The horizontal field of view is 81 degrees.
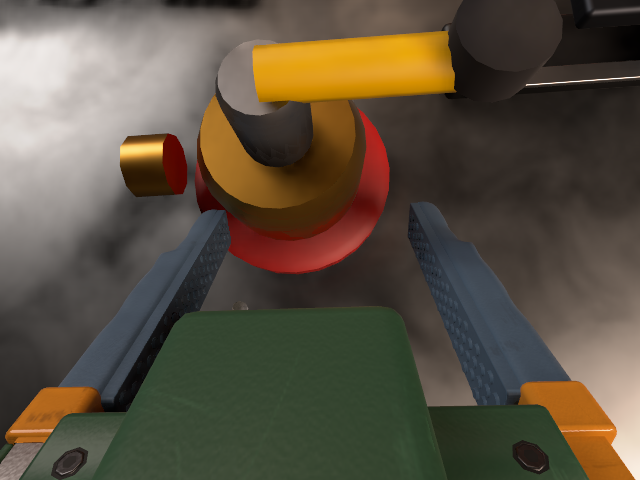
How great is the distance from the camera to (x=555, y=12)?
89 millimetres

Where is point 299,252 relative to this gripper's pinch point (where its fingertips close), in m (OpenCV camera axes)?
(-0.009, 0.014, 0.011)

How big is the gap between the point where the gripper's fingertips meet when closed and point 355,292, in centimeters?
4.6

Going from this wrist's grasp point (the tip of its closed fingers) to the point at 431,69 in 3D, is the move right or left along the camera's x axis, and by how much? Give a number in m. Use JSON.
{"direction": "right", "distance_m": 0.031}

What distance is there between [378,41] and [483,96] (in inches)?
1.26

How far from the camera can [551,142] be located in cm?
20.0

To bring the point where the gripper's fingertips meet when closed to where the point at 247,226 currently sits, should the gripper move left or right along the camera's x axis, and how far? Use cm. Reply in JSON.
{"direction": "left", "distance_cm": 3.3}

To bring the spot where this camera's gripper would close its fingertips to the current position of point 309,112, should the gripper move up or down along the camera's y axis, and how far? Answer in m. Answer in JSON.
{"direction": "up", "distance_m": 0.034}

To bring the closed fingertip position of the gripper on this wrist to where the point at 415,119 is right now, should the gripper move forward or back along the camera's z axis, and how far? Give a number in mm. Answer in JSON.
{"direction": "forward", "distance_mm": 37}

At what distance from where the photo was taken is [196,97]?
212 millimetres

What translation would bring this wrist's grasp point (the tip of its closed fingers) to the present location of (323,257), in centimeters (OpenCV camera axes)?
(0.3, 1.6, 1.1)

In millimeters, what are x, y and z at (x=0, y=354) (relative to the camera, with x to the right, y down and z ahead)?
(-165, 59, 193)

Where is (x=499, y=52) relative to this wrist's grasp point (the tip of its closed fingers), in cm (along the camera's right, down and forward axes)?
(4.3, -3.7, -8.0)

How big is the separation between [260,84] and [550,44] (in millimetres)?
72

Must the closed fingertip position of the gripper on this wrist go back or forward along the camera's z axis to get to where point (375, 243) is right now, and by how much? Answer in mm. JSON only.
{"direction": "forward", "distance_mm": 26}

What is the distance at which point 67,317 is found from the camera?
19.4 centimetres

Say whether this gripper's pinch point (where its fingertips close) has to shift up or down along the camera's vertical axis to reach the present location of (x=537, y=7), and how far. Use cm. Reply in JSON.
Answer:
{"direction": "up", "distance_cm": 4.7}

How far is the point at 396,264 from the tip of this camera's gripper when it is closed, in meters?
0.05

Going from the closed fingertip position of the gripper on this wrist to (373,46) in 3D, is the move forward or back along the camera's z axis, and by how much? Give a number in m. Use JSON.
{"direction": "back", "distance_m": 0.069}

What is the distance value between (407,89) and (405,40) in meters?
0.01
